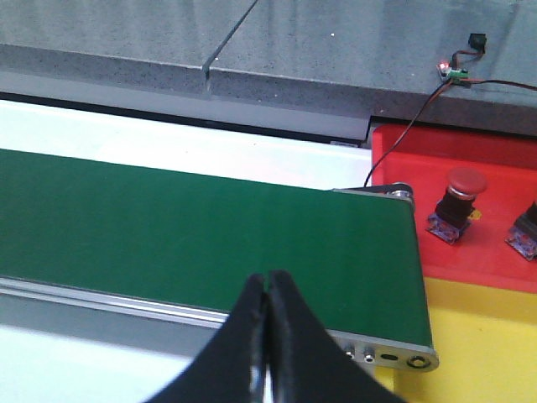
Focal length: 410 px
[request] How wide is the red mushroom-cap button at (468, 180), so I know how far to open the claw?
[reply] 3.5 centimeters
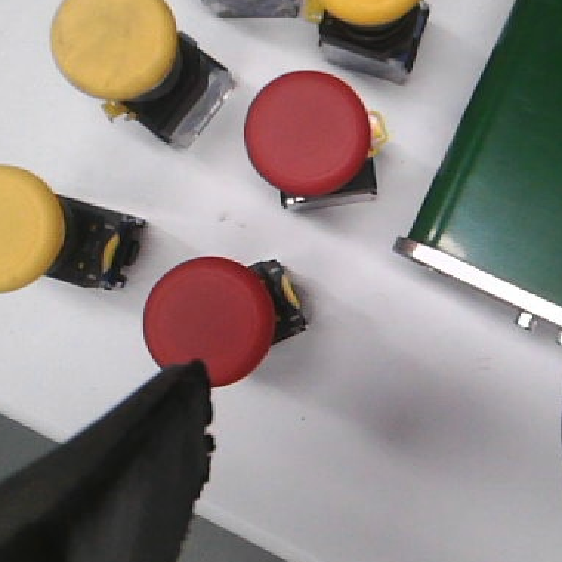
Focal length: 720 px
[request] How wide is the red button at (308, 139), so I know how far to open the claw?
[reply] 3.8 centimeters
